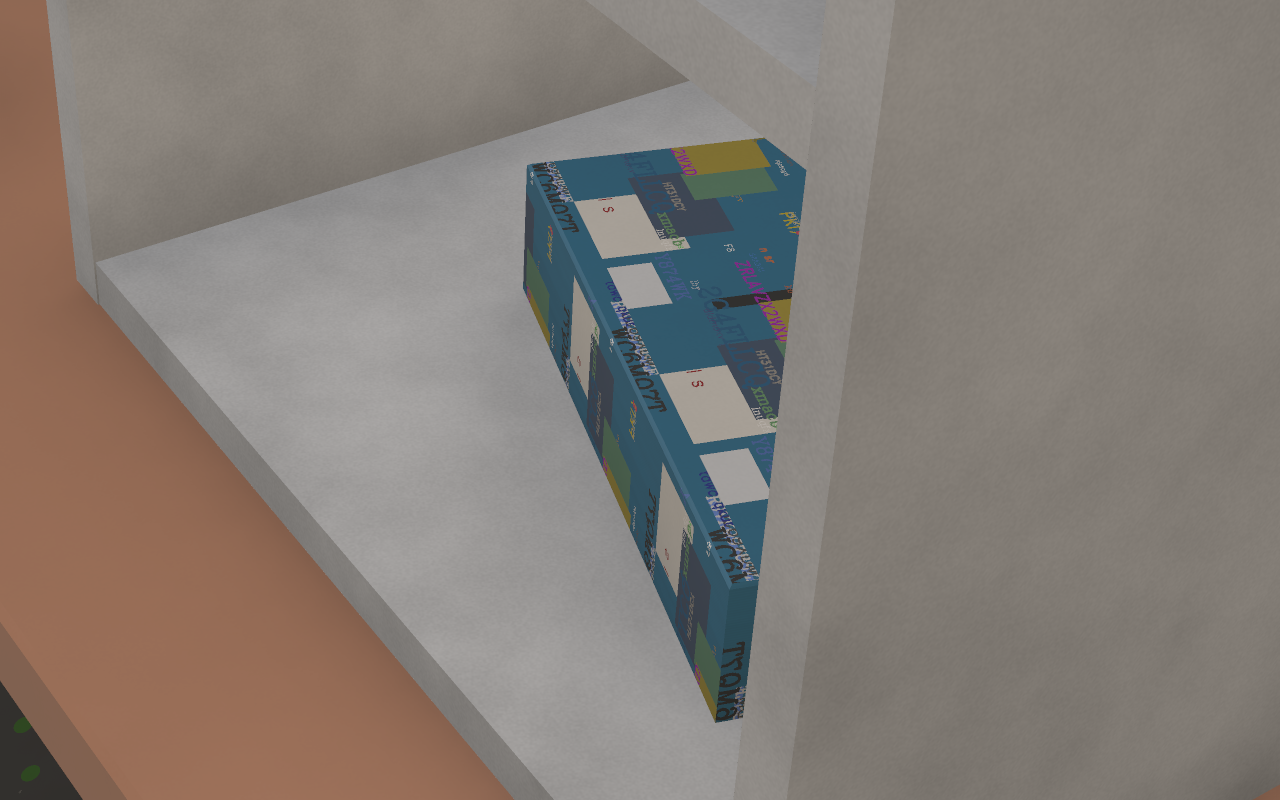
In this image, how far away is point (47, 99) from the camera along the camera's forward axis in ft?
2.279

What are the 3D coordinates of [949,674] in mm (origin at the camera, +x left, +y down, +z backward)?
(-52, 46, -397)

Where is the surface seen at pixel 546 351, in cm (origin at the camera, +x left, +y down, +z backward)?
(2.3, -1.2, -58.5)

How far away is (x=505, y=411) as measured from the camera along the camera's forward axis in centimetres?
56.5

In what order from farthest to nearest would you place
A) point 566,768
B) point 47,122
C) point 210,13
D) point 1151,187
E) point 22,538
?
point 47,122 > point 210,13 > point 22,538 > point 566,768 > point 1151,187

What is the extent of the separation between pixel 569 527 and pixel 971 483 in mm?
178

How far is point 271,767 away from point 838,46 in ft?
0.792

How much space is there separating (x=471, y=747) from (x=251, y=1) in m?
0.204

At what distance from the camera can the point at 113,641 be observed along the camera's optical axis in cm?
51.9

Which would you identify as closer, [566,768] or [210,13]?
[566,768]

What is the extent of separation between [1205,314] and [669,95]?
0.323 meters

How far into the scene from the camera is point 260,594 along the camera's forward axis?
53.4cm

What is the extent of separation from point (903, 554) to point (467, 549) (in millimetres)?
176

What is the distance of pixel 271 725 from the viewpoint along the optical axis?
1.648ft

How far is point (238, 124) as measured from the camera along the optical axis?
60.7cm

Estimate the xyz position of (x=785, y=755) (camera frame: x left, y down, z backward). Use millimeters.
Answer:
(-23, 57, -384)

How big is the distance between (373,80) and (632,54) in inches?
3.34

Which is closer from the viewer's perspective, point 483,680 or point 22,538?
point 483,680

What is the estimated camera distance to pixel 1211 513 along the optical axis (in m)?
0.419

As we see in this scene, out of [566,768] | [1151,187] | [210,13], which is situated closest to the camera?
[1151,187]

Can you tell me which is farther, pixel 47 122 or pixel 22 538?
pixel 47 122

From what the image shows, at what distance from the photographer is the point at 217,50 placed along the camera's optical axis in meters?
0.591

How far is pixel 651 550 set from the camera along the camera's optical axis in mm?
517
